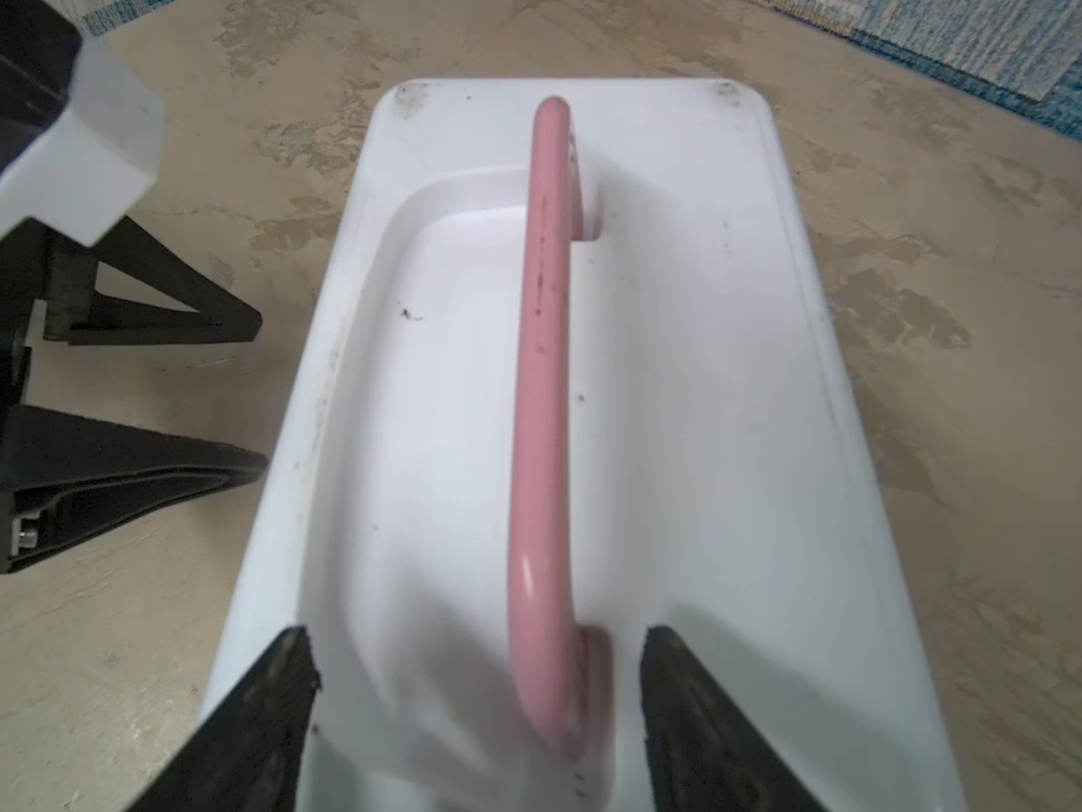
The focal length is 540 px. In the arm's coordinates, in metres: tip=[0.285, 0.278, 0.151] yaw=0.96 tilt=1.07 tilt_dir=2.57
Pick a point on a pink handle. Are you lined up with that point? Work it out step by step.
Pink handle: at (539, 425)
Spot straight below the gripper: (476, 678)
Error right in the picture ≈ 0.014 m
Error up in the picture ≈ 0.029 m
Picture right, in the arm's axes = (cos(yaw), sin(yaw)) = (cos(0.96), sin(0.96)) = (0.574, 0.819)
Picture up, in the arm's axes = (-sin(yaw), cos(yaw)) = (-0.819, 0.574)
Move = error right × picture right + error up × picture up = 0.014 × (0.574, 0.819) + 0.029 × (-0.819, 0.574) = (-0.016, 0.028) m
Goal = tip + move = (0.285, 0.278) + (-0.016, 0.028) = (0.269, 0.306) m
Distance to move = √((-0.016)² + 0.028²) = 0.032 m
Lined up (within 0.02 m)? 0.032 ≥ 0.02, so no
